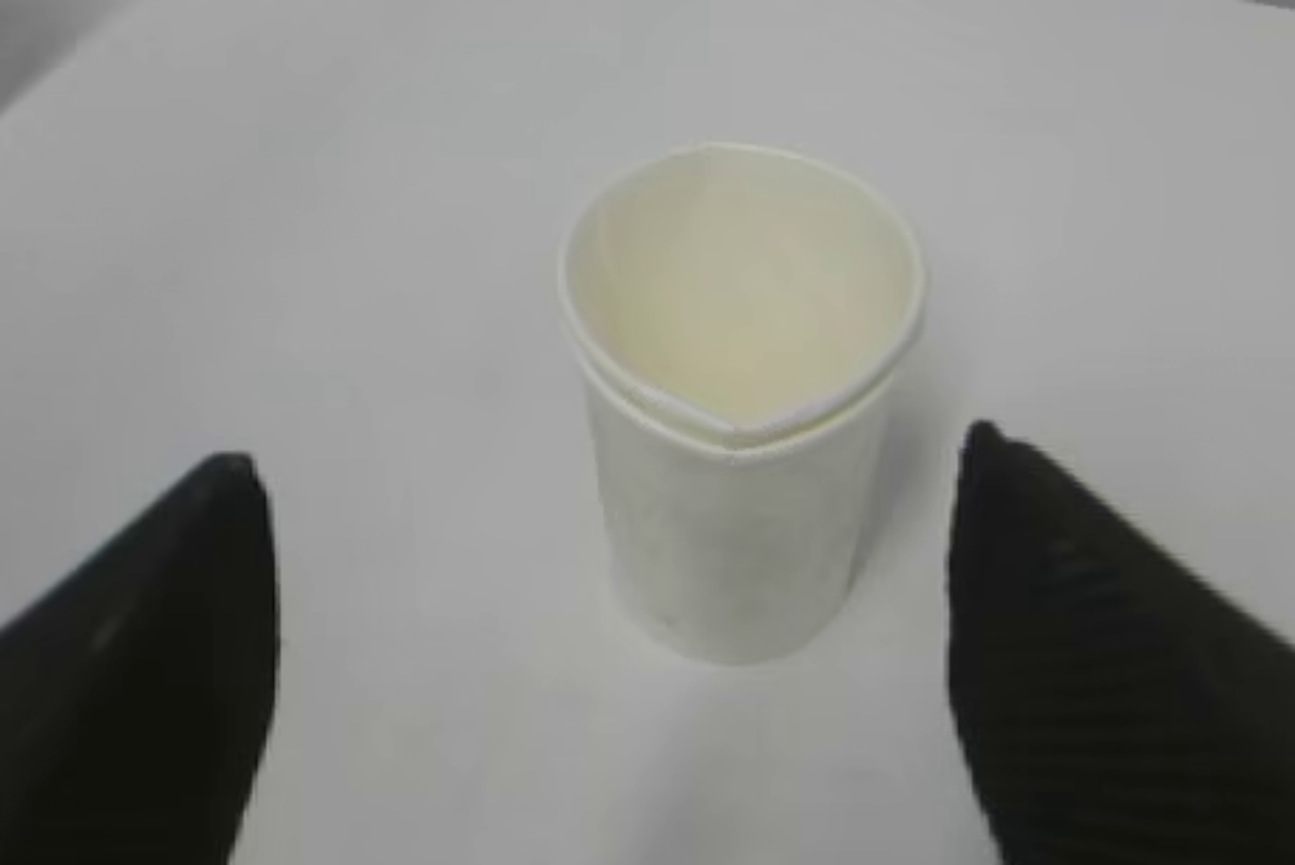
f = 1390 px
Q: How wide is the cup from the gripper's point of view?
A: To grasp the cup, the gripper must open about 61 mm.
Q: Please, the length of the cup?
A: Judging from the image, the cup is about 106 mm long.
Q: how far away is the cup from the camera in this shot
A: From the lens, the cup is about 302 mm away.
